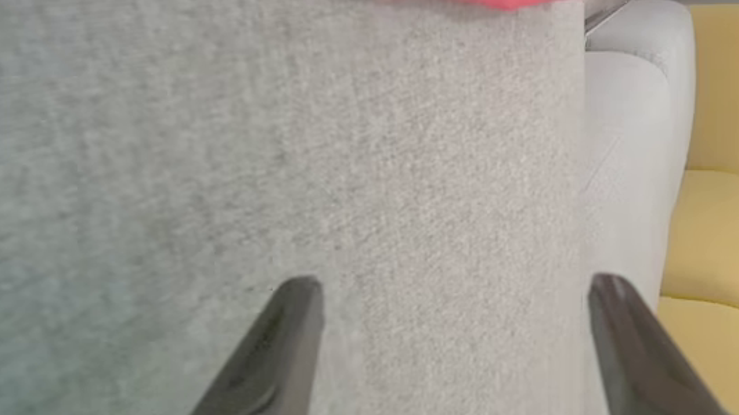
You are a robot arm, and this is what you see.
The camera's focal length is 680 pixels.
(1) What's the range from the camera to the spot at pixel column 356, row 67? Roughly is fine.
Solution: Close to 14 centimetres.
(2) What depth would a depth sensor at the camera report for the spot at pixel column 317, row 252? Roughly is fine.
Solution: It's about 13 centimetres away.
(3) Is the spot at pixel column 417, row 61 nearer the camera than the spot at pixel column 302, row 204, or is it the reverse?
Solution: Going with the spot at pixel column 302, row 204.
(4) Can you tell me which is farther away, the spot at pixel column 671, row 122 or the spot at pixel column 152, row 347?
Solution: That's the spot at pixel column 671, row 122.
(5) Is the spot at pixel column 429, row 11 at less than 30 centimetres from the camera?
Solution: yes
